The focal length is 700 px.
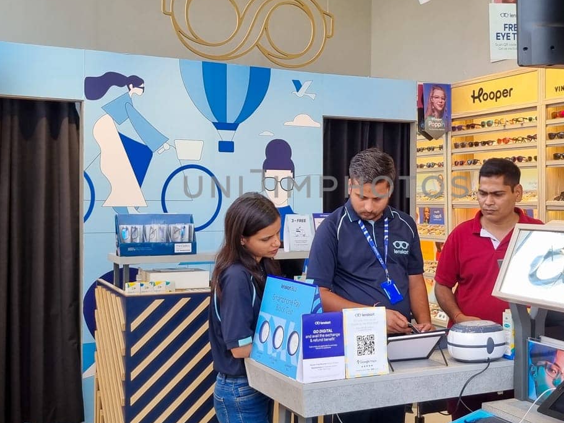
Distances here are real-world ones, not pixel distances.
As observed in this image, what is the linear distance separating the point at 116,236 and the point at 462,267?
7.86 ft

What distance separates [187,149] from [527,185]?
3.06m

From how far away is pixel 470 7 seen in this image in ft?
23.0

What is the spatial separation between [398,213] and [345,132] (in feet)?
10.7

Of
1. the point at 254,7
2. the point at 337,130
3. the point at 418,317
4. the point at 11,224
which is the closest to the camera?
the point at 418,317

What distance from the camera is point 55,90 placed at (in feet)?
16.5

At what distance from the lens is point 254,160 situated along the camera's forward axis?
5.65 m

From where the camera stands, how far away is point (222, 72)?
18.1ft

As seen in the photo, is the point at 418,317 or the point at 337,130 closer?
the point at 418,317

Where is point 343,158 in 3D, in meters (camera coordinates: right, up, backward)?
(0.57, 0.49, -6.39)

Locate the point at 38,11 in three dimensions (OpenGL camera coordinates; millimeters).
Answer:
(-2377, 1967, -6946)

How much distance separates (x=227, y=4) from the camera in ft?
26.0

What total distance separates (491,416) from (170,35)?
6.38 metres

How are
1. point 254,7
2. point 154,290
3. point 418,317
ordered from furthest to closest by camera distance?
point 254,7
point 154,290
point 418,317

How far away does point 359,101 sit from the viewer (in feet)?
20.0

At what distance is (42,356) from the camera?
17.0 ft

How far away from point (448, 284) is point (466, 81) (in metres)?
3.72

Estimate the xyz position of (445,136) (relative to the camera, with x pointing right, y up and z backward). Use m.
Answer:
(1.61, 0.74, -6.80)

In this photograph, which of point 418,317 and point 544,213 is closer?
point 418,317

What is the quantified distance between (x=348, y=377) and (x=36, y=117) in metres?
3.91

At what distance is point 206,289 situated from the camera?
396cm

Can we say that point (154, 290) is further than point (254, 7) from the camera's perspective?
No

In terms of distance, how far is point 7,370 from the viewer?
519cm
